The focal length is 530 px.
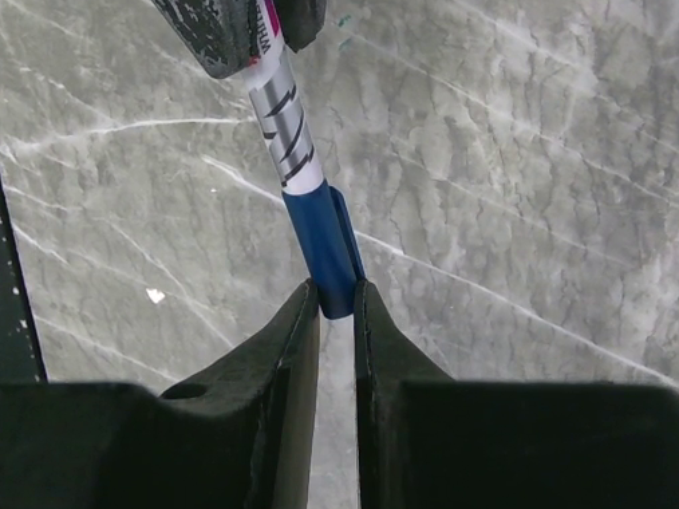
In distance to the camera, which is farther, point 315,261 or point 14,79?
point 14,79

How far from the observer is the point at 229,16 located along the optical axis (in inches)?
3.28

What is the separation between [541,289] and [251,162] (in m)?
0.145

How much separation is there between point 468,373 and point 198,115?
7.02 inches

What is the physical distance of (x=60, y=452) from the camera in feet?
0.110

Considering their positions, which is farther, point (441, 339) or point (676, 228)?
point (441, 339)

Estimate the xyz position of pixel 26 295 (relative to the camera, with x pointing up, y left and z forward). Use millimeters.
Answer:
(-21, 166, 284)

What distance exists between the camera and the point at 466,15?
195 millimetres

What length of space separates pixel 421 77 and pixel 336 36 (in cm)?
3.7

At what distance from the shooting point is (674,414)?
35 millimetres

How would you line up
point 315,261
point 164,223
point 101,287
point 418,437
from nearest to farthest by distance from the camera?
point 418,437, point 315,261, point 164,223, point 101,287

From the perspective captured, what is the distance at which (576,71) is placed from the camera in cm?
19.8

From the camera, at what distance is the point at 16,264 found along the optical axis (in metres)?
0.276

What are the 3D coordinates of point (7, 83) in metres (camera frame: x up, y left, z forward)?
(0.076, 0.148, 0.233)

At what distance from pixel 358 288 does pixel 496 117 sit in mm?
116

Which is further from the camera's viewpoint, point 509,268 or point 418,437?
point 509,268

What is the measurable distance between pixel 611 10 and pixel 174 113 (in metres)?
0.180

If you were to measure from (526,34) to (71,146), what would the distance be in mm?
204

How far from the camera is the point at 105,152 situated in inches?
9.51

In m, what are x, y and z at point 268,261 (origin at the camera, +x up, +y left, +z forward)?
(-0.003, 0.034, 0.255)

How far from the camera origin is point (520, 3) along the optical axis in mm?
190

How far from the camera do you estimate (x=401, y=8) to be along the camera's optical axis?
197 mm

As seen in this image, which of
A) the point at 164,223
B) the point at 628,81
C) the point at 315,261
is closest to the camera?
the point at 315,261
